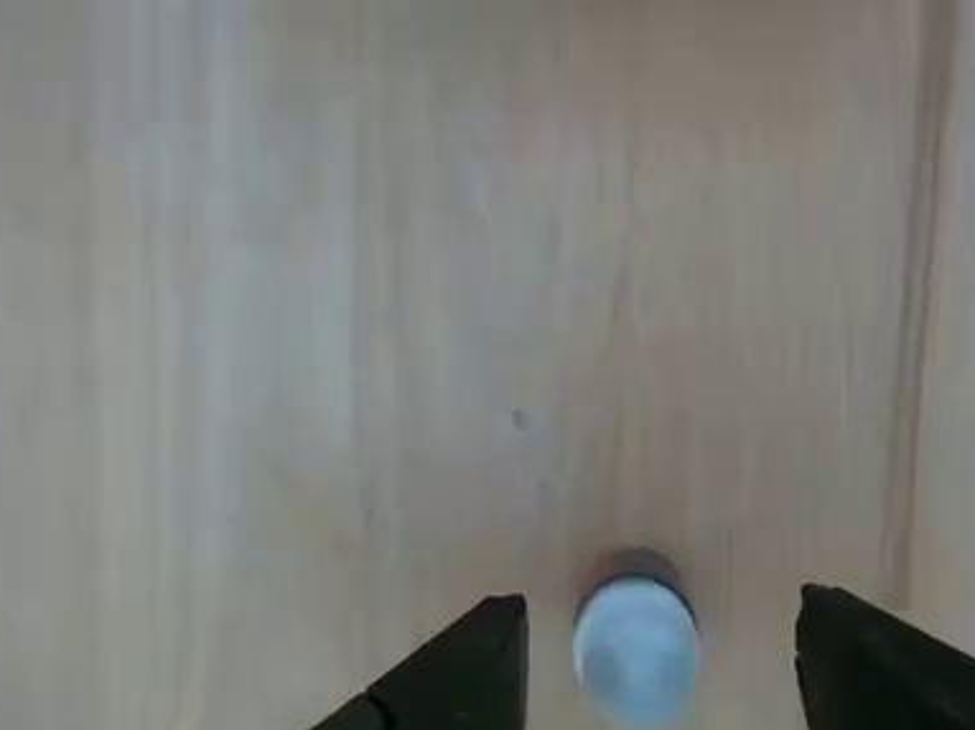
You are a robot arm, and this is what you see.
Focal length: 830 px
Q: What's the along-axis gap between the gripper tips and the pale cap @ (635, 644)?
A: approx. 0.2in
